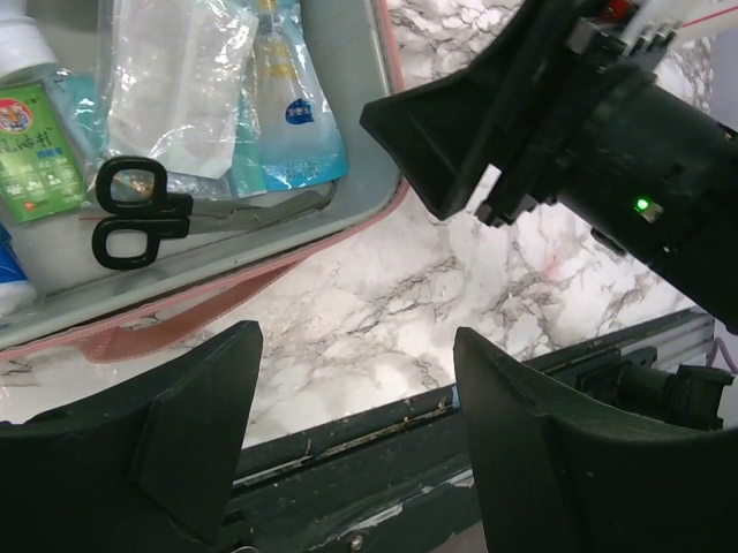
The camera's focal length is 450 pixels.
(1) Between pixel (383, 365) and pixel (301, 159), which is nearer the lens?
Solution: pixel (301, 159)
(2) Which is at less depth: pixel (115, 60) or pixel (592, 362)?
Solution: pixel (115, 60)
(3) Judging from the image, how far is pixel (198, 247) from pixel (115, 60)? Round it. Don't use digits.
Solution: four inches
